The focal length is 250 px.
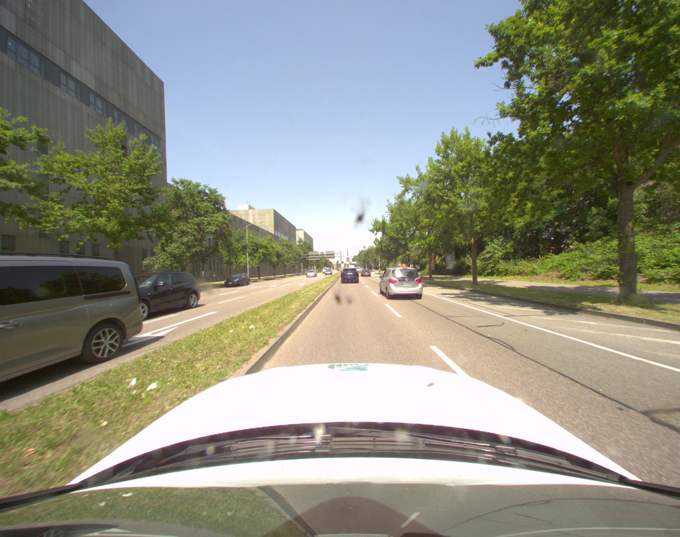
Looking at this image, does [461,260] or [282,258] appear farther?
[282,258]

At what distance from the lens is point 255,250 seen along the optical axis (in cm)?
4731

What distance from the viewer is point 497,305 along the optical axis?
9.87 metres

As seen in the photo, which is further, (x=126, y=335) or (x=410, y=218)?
(x=410, y=218)

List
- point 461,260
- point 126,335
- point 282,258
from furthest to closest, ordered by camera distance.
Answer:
point 282,258 → point 461,260 → point 126,335

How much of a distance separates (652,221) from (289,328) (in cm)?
2430

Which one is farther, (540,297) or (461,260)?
(461,260)

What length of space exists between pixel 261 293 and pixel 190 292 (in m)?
6.41

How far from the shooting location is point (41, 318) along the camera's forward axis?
3.47 m

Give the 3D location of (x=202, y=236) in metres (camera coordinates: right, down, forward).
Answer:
(-16.54, -3.55, 29.62)

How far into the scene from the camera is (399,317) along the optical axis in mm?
7855

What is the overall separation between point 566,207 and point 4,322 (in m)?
35.6

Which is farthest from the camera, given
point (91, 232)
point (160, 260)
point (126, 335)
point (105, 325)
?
point (160, 260)

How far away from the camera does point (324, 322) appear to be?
7382mm

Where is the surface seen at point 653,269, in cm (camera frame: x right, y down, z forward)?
(1610, 14, 1327)

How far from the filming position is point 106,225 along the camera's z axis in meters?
18.3

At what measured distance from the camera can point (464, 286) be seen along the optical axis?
17.4 m

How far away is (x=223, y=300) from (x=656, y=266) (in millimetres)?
23435

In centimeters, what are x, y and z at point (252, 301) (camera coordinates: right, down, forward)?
(-460, 170, 1267)

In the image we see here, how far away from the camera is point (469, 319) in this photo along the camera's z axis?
7401 millimetres

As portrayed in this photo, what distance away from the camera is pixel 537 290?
13457 millimetres

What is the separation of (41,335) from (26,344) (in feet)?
0.53

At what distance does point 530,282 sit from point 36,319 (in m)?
22.9
